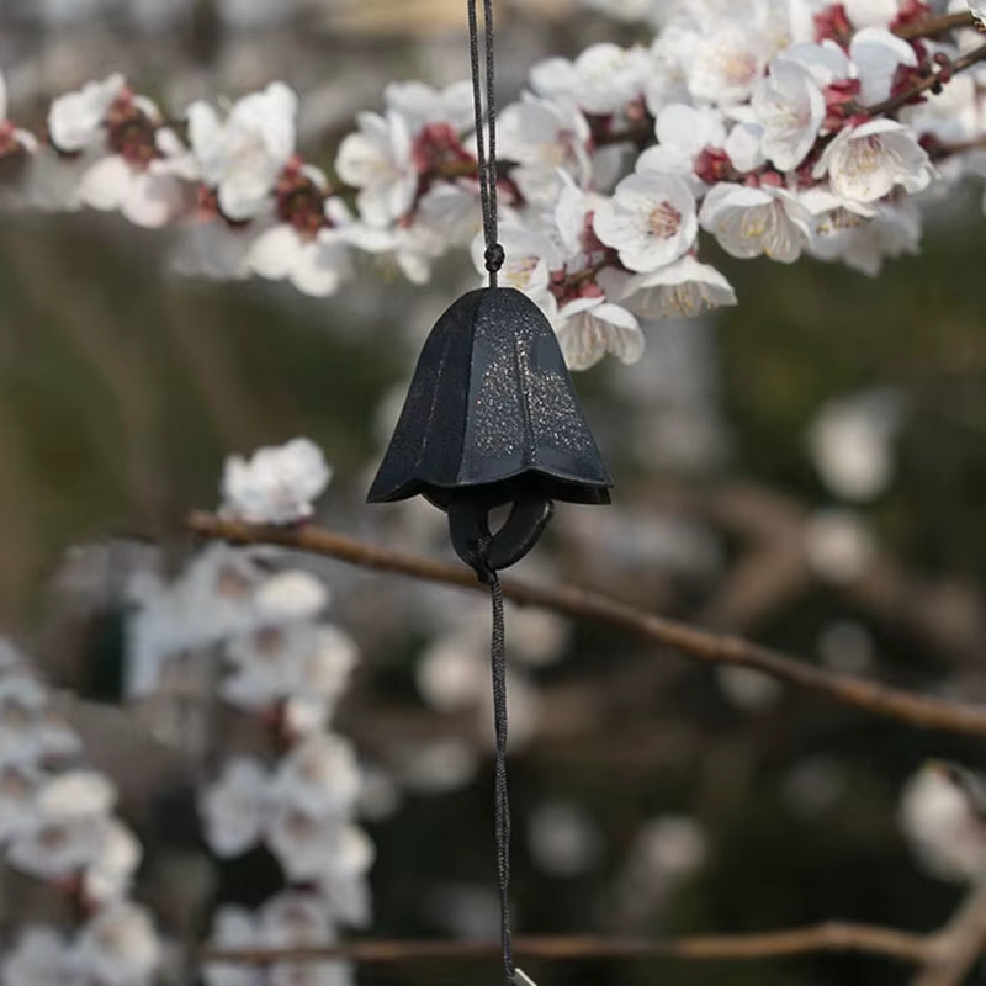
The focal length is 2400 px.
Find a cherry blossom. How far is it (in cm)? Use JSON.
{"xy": [244, 148], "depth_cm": 64.6}
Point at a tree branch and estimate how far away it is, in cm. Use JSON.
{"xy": [614, 947], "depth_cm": 74.0}
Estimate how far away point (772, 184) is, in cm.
56.9
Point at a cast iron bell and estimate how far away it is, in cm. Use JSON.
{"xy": [493, 428], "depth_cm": 52.7}
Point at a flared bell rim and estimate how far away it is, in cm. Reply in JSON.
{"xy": [502, 489], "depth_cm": 54.8}
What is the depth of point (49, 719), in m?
0.772
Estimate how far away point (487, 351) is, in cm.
53.4
